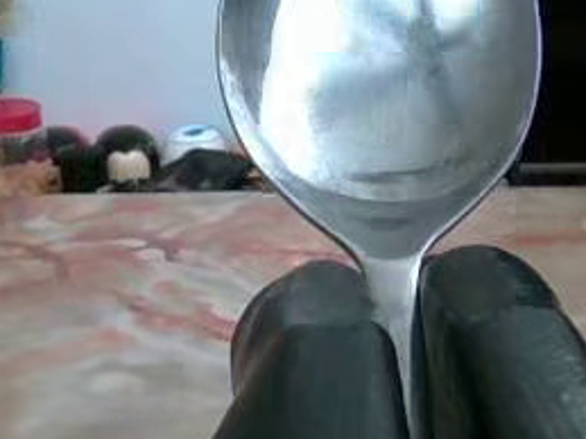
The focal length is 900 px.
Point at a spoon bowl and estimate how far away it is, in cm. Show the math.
Pixel: (378, 19)
Edges: (217, 19), (514, 158)
Size in pixels = √((514 - 217)² + (158 - 19)²) = 328 px
True size ≈ 4.1 cm
Distance from the camera = focal length × true size / size in pixels = 900 × 4.1 / 328 = 11.2 cm
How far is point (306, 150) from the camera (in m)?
0.11
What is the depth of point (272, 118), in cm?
11.2
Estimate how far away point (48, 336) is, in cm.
56.3
